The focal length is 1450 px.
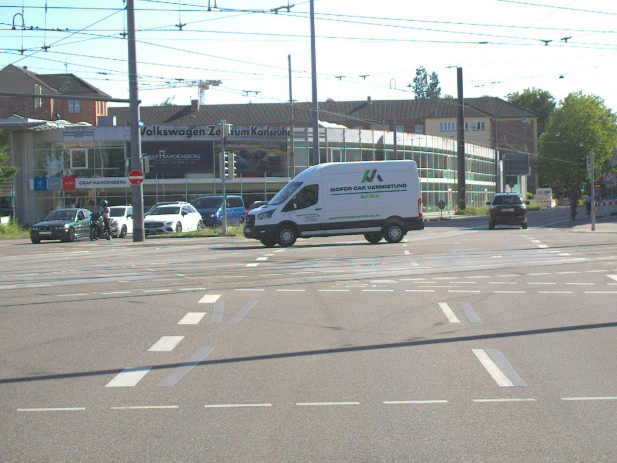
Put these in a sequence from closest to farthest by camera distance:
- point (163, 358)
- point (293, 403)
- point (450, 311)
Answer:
point (293, 403)
point (163, 358)
point (450, 311)

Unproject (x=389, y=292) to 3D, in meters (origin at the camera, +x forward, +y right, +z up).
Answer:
(22.87, 1.27, -0.96)

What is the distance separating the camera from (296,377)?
12.9m

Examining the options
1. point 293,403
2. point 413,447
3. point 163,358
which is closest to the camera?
point 413,447

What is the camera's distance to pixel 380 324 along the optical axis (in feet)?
59.9

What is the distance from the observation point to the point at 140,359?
574 inches

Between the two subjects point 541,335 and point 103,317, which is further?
point 103,317

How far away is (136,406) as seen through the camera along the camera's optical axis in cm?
1122

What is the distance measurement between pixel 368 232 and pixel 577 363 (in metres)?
33.6

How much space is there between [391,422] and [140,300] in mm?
11514

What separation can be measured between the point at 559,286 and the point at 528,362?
10.5 meters

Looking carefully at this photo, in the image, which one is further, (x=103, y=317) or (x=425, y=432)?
(x=103, y=317)

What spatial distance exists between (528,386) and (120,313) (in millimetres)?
8487

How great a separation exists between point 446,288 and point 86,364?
34.4 ft

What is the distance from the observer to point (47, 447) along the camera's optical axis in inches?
368

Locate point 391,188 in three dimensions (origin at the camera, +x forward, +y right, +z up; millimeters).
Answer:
(47788, 2747, 1398)

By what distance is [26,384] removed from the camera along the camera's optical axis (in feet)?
41.3

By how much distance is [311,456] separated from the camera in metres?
8.83

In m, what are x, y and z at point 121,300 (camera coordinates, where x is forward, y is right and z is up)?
(21.47, -2.76, -1.01)

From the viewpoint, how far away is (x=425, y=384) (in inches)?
489

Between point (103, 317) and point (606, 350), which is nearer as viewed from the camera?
point (606, 350)

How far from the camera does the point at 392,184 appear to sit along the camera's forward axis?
47815 millimetres

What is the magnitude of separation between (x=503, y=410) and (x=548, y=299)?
36.4ft
